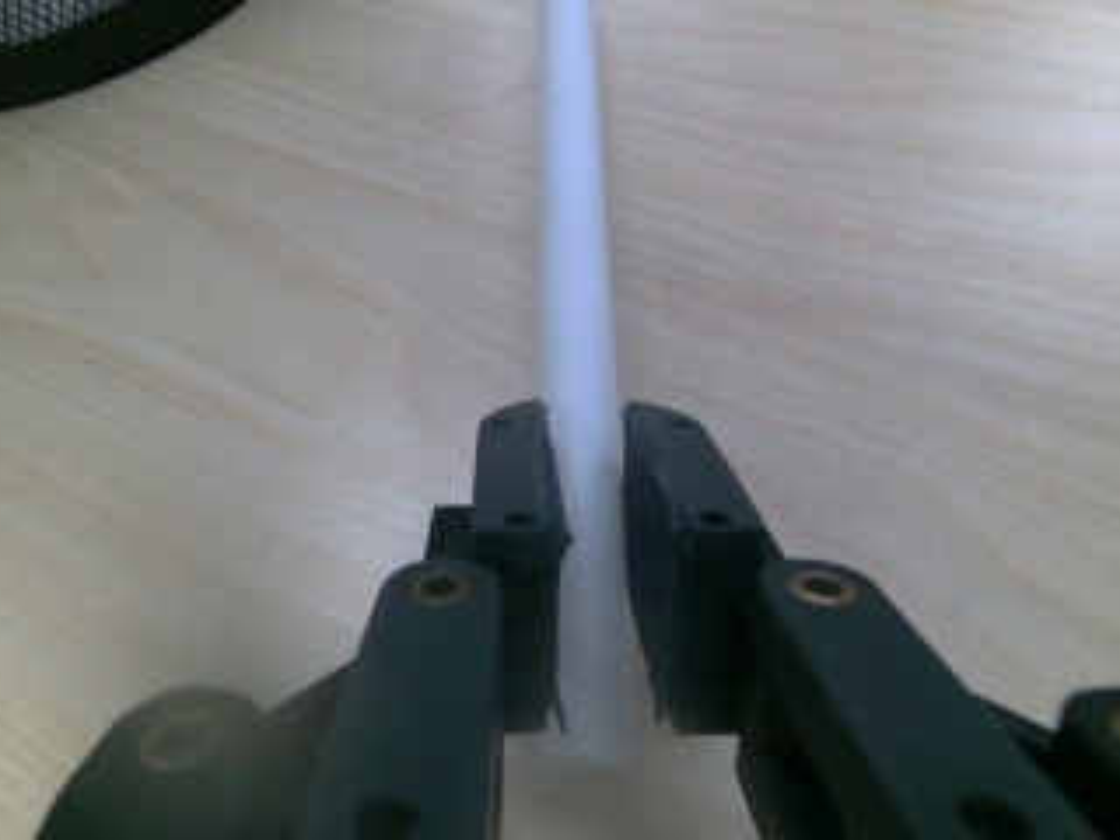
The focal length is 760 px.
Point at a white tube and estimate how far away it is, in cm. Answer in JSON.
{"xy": [579, 299], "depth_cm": 13.3}
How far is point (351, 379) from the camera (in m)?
0.156
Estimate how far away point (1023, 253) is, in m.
0.153
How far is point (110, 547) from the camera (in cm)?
14.2
